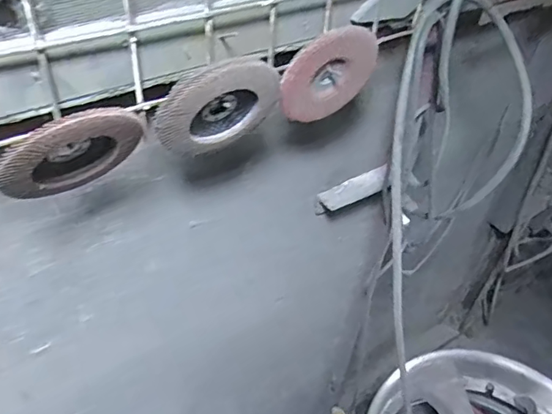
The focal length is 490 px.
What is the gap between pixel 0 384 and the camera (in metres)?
0.501

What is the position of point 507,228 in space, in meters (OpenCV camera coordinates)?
(0.534, 0.048, 1.137)

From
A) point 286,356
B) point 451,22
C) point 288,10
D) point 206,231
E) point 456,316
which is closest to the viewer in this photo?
point 288,10

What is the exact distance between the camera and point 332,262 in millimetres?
732

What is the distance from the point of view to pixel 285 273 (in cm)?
69.2

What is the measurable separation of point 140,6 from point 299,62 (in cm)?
12.6

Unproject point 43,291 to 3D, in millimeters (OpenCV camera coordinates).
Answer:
(-224, 82, 469)

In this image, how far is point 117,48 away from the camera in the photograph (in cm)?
31.3

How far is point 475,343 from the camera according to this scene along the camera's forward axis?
1.475 metres

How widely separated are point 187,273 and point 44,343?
163 mm

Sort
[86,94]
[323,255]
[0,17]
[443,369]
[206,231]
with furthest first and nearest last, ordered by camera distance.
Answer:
[443,369], [323,255], [206,231], [86,94], [0,17]

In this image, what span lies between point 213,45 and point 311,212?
0.319 meters

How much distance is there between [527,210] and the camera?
1115mm

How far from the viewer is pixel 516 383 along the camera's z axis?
3.408 ft

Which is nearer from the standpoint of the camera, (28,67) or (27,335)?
(28,67)

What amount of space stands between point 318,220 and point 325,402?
1.895 feet

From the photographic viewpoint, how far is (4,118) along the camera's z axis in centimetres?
30.3

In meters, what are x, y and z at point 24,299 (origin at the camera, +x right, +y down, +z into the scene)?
(-0.238, 0.088, 0.461)

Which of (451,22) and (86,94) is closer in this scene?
(86,94)

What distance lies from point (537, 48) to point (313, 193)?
556mm

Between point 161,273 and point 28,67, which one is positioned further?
point 161,273

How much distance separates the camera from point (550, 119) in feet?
3.131

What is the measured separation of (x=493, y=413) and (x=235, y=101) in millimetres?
1063
